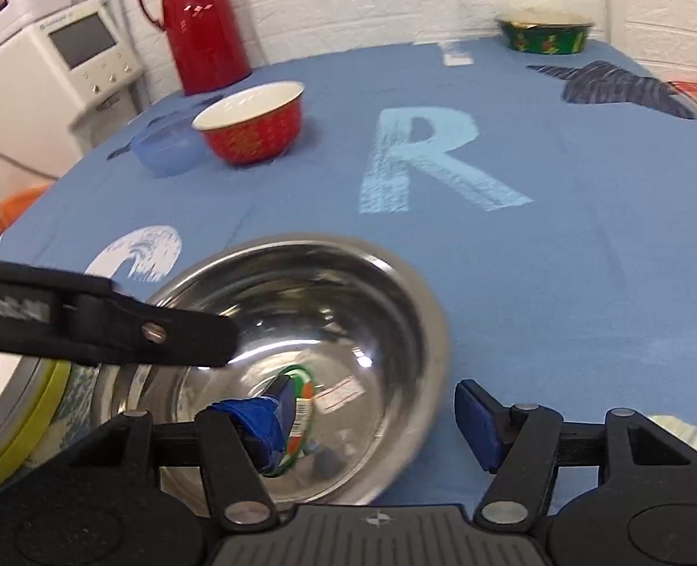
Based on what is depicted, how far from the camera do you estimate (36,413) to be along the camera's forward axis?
0.639 feet

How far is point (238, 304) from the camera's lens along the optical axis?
17.7 cm

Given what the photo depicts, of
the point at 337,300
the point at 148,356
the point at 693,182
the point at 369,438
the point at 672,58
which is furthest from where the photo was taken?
the point at 672,58

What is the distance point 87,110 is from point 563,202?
2.606 ft

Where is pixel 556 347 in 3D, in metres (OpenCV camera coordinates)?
(0.095, 0.030, 0.184)

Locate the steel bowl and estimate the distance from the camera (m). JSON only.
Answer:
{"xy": [310, 360], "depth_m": 0.170}

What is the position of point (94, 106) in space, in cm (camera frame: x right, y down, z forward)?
(-48.8, -33.0, 68.3)

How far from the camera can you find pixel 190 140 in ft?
1.360

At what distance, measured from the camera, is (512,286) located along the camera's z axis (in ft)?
0.713

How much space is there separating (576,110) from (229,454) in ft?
1.427

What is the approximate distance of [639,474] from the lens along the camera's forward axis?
0.055 metres

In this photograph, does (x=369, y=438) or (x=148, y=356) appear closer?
(x=148, y=356)

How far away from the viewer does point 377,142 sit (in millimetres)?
381

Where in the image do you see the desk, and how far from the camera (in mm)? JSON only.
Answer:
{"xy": [586, 260], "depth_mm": 219}

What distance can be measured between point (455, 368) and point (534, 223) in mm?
118

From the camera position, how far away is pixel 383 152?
0.360 m

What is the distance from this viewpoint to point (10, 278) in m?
0.081

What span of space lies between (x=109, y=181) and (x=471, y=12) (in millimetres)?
647
